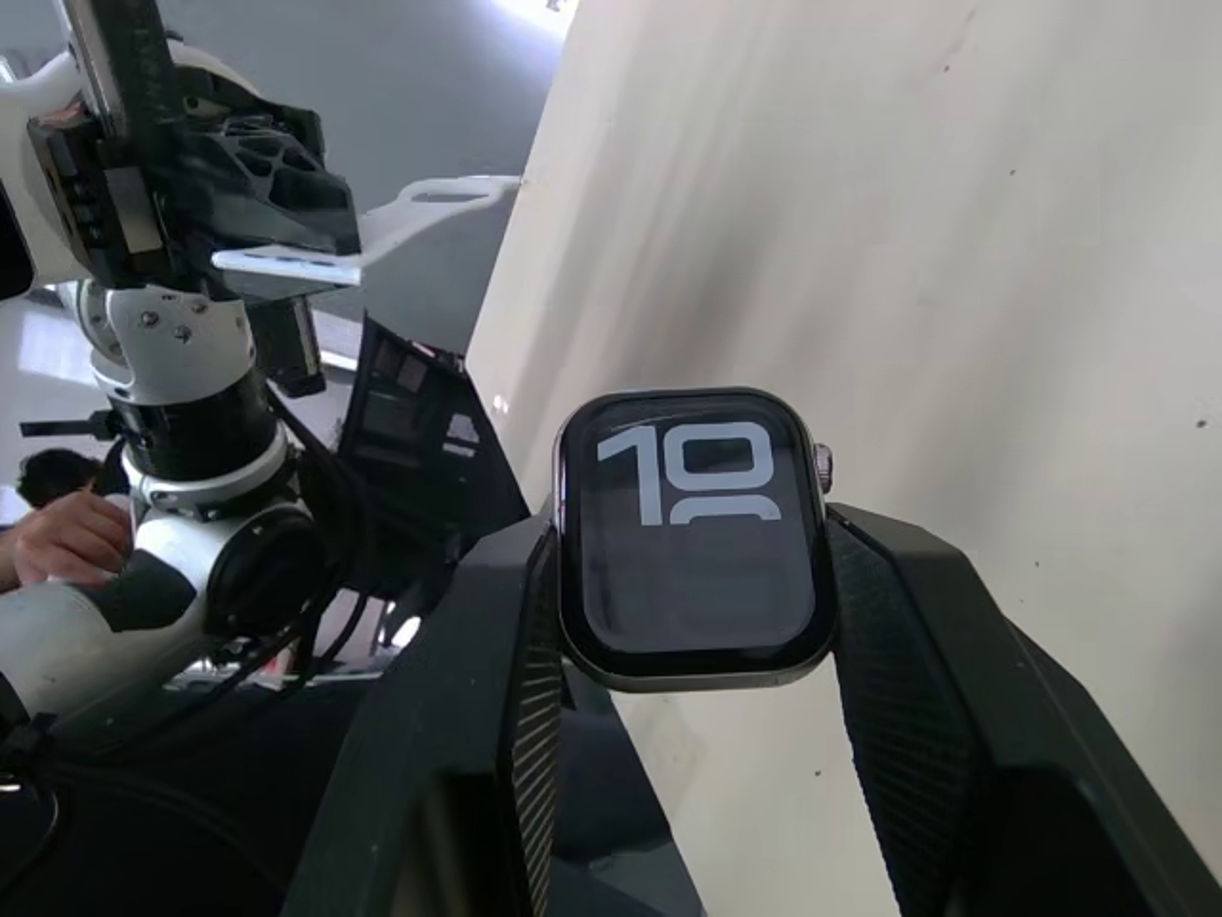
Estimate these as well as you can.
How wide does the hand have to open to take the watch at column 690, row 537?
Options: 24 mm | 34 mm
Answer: 34 mm
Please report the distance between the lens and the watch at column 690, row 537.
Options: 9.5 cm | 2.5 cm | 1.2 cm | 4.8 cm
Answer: 9.5 cm
